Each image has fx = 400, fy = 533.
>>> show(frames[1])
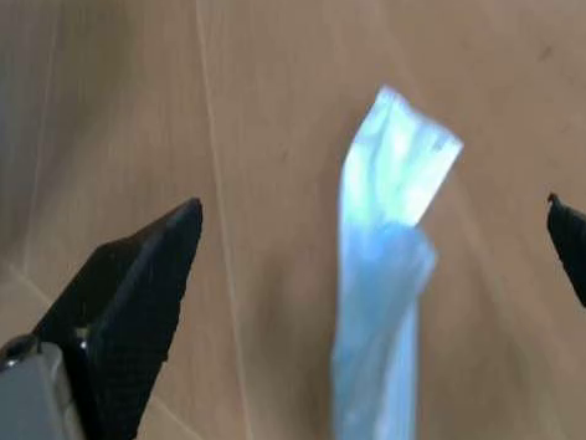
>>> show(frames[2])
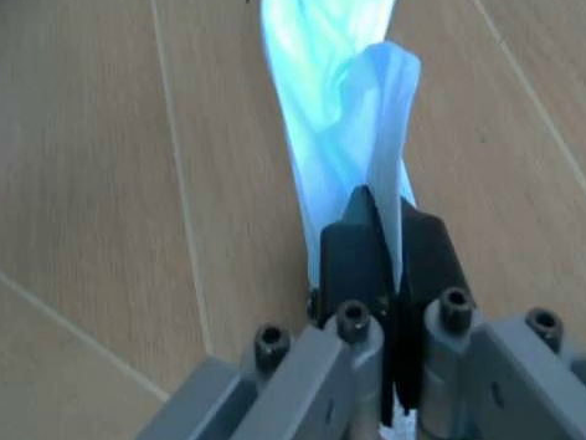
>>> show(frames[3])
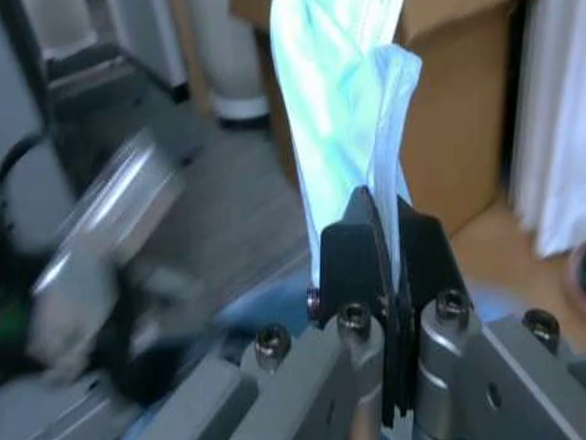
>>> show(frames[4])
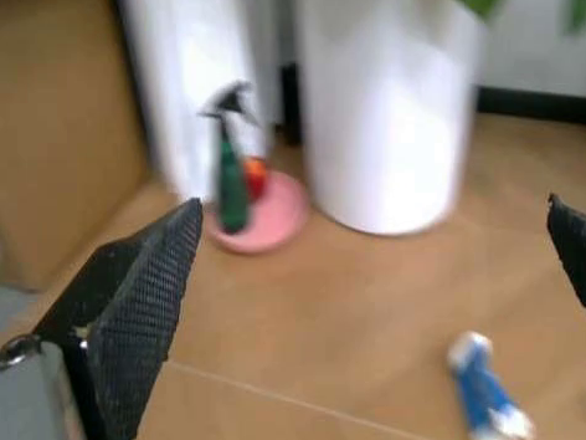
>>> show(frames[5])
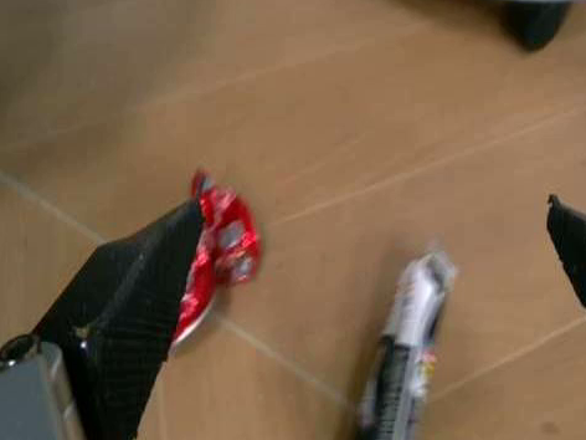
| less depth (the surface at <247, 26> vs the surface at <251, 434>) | The surface at <251, 434> |
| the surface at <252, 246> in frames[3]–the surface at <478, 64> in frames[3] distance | 60.2 centimeters |
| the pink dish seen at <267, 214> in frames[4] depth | 87.8 centimeters |
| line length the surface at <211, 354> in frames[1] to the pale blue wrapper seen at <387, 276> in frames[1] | 10.6 centimeters |
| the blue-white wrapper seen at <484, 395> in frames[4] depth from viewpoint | 53.5 centimeters |
